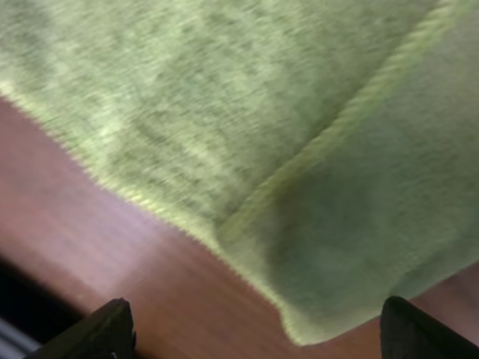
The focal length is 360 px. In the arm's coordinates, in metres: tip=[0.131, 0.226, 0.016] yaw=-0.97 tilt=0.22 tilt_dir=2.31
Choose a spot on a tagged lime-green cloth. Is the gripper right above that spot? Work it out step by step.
Tagged lime-green cloth: pixel (356, 136)
Going straight down, the gripper lands at: (270, 262)
Error right in the picture ≈ 0.022 m
Error up in the picture ≈ 0.045 m
Picture right, in the arm's axes = (cos(yaw), sin(yaw)) = (cos(-0.97), sin(-0.97)) = (0.565, -0.825)
Picture up, in the arm's axes = (-sin(yaw), cos(yaw)) = (0.825, 0.565)
Move = error right × picture right + error up × picture up = 0.022 × (0.565, -0.825) + 0.045 × (0.825, 0.565) = (0.050, 0.007) m
New position = tip + move = (0.131, 0.226) + (0.050, 0.007) = (0.181, 0.233) m
Distance to move = √(0.050² + 0.007²) = 0.050 m
Lined up (within 0.02 m)? 0.050 ≥ 0.02, so no
